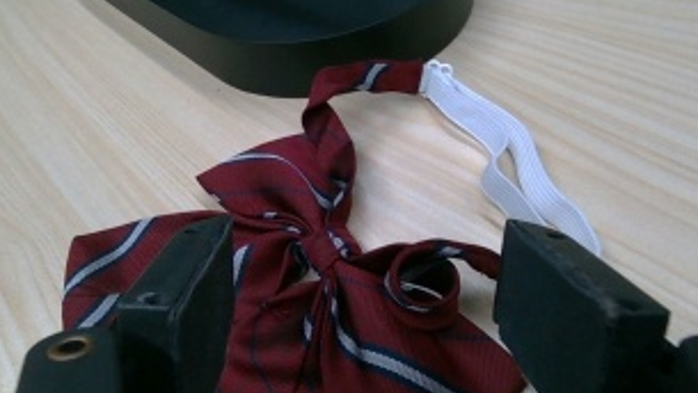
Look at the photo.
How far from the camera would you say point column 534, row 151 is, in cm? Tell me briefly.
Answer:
About 18.5 cm from the camera.
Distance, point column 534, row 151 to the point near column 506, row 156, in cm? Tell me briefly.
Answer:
approx 1.0 cm
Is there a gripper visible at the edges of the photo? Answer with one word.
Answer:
Yes
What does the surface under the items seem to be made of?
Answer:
It seems to be made of light-coloured wood or a wood-grain laminate.
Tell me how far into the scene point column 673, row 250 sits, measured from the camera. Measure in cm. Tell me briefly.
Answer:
Roughly 15.7 cm from the viewpoint.
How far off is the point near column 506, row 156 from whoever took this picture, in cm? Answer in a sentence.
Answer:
It's roughly 19.0 cm from the lens.
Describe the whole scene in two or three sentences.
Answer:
A dark red bow tie with navy and pale stripes lies on a light wood-grain surface, with a white strap attached to it. Behind it is part of a dark, rounded object. Two black gripper fingers reach in from the lower left and lower right.
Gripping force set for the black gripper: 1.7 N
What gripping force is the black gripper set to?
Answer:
1.7 N
